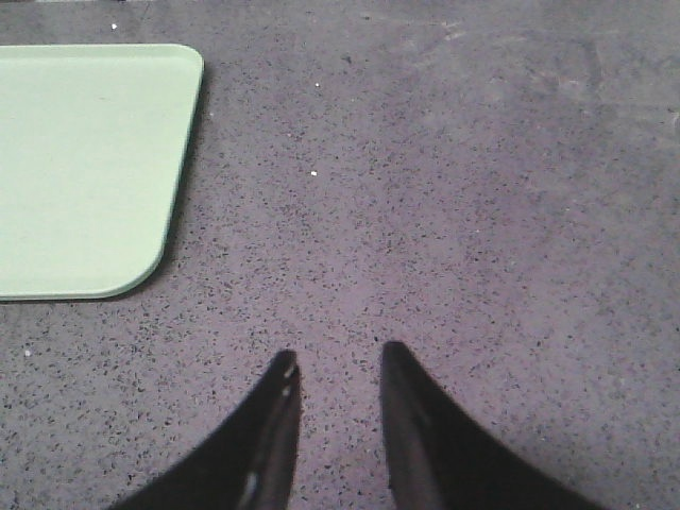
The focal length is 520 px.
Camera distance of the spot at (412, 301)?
~32 centimeters
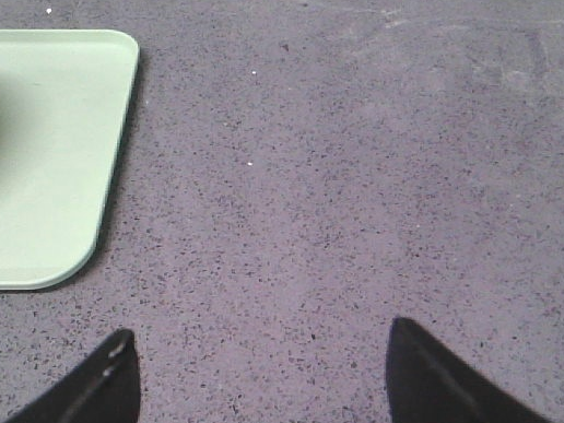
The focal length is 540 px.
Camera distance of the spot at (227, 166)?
~39 centimeters
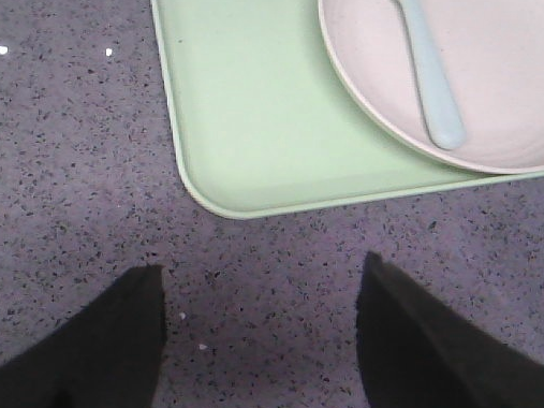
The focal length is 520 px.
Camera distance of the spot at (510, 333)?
~29 centimeters
